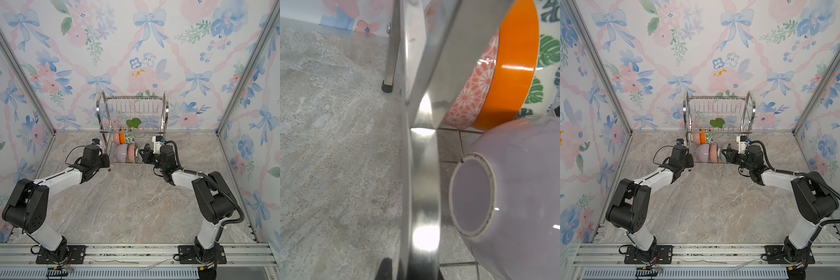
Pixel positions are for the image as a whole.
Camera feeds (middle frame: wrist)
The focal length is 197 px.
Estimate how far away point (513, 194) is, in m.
0.102
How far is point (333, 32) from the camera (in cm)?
30.3
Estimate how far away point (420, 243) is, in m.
0.065
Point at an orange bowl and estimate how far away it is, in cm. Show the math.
Pixel: (515, 67)
Edge pixels: (497, 58), (535, 70)
Span in the image = sqrt((535 - 497)**2 + (70 - 58)**2) = 40 px
True span ~ 3.0 cm
Distance = focal length * true span / span in the image = 197 * 3.0 / 40 = 14.8 cm
